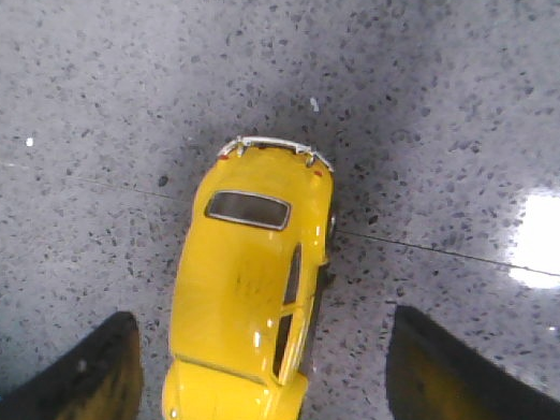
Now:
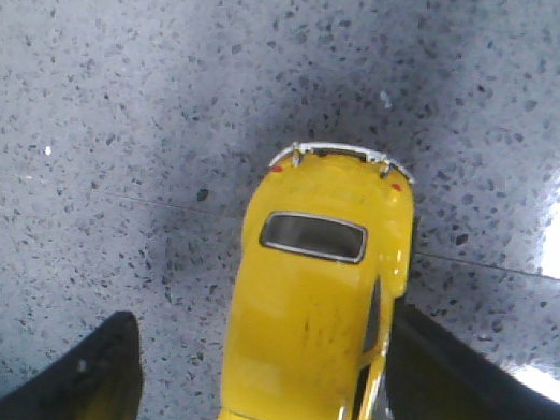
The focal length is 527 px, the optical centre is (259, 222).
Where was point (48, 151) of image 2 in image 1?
[30, 142]
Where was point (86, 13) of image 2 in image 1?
[68, 25]
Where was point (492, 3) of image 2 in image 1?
[397, 30]
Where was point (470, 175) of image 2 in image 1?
[379, 167]
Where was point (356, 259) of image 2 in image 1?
[281, 227]
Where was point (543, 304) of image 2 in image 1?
[435, 273]
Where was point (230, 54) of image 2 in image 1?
[189, 63]
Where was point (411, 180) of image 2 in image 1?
[330, 169]
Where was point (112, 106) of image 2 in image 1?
[87, 104]
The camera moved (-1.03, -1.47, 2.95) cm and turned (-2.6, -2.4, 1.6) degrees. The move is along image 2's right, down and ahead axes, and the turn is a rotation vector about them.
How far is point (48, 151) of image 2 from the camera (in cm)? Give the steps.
In image 1: (30, 142)
Lens distortion: small
Without the rotation = (30, 142) rotated by (2.6, 2.4, -1.6) degrees = (52, 125)
Parallax in y = 125 − 151 = -26 px
Pixels from centre = 125 − 222 = -97 px
Depth = (focal length × move down − pixels from centre × move ahead) / parallax = (527 × (-1.47) − (-97) × 2.95) / (-26) = (-774.69 − (-286.15)) / (-26) = -488.54 / (-26) = 18.8 cm
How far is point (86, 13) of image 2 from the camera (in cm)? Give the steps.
In image 1: (68, 25)
Lens distortion: small
Without the rotation = (68, 25) rotated by (2.6, 2.4, -1.6) degrees = (84, 6)
Parallax in y = 6 − 13 = -7 px, too small to triangulate
Depth ≈ 17.8 cm
